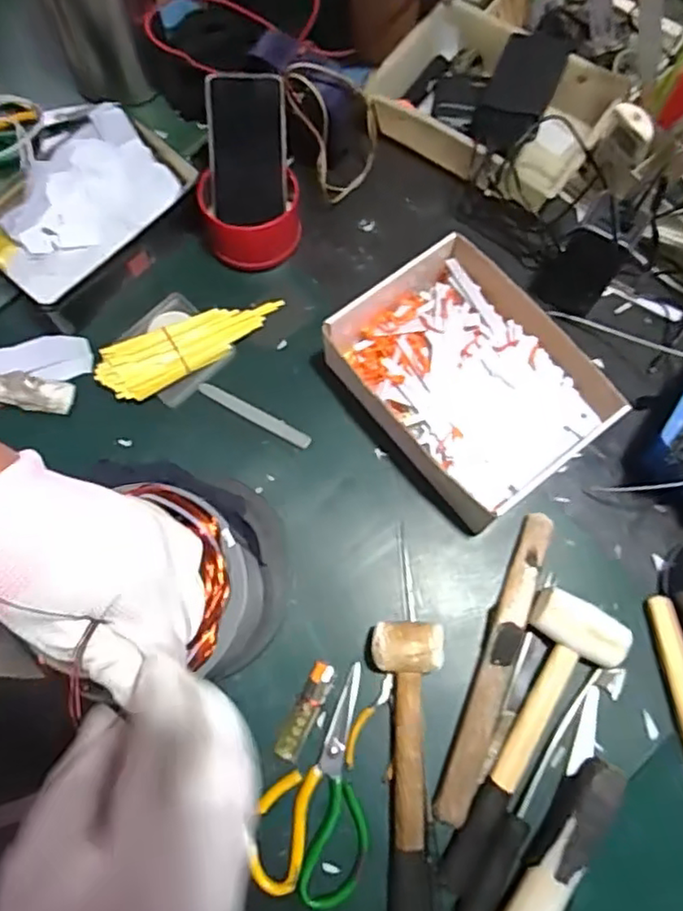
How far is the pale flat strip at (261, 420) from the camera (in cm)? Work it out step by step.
Endpoints: (200, 386), (310, 445)
Actual span ≈ 12.8 cm
Span in the image = sqrt((310 - 200)^2 + (445 - 386)^2) = 125 px
Focal length ≈ 640 px
Depth = focal length * actual span / span in the image = 640 * 12.8 / 125 = 65.5 cm
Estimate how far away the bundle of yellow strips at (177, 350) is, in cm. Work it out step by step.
Endpoints: (94, 375), (285, 303)
Actual span ≈ 21.1 cm
Span in the image = sqrt((285 - 94)^2 + (375 - 303)^2) = 204 px
Depth = focal length * actual span / span in the image = 640 * 21.1 / 204 = 66.2 cm
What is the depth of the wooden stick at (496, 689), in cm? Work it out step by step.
Endpoints: (542, 513), (448, 827)
Actual span ≈ 29.3 cm
Span in the image = sqrt((542 - 448)^2 + (827 - 513)^2) = 328 px
Depth = focal length * actual span / span in the image = 640 * 29.3 / 328 = 57.2 cm
